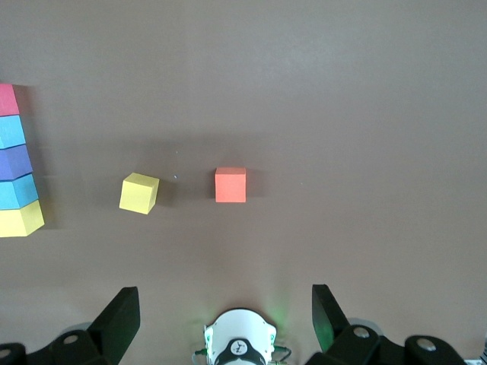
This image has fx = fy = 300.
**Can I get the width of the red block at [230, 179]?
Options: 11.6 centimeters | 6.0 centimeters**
6.0 centimeters

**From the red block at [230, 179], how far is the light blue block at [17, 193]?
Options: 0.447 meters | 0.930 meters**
0.447 meters

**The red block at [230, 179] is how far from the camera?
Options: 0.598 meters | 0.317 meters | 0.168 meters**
0.598 meters

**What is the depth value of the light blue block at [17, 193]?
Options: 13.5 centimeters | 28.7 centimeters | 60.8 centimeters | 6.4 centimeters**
60.8 centimeters

